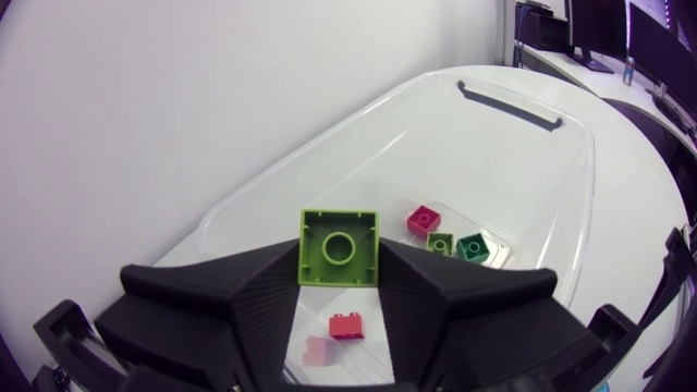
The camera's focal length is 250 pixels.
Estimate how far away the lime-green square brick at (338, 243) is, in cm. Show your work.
Real size ~ 3.0 cm
Edge pixels: (337, 287), (339, 210)
Apparent size = sqrt((339 - 337)**2 + (287 - 210)**2) = 77 px
Depth = focal length * real size / apparent size = 250 * 3.0 / 77 = 9.7 cm
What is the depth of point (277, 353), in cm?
6.4
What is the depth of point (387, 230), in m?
0.316
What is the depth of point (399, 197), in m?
0.352
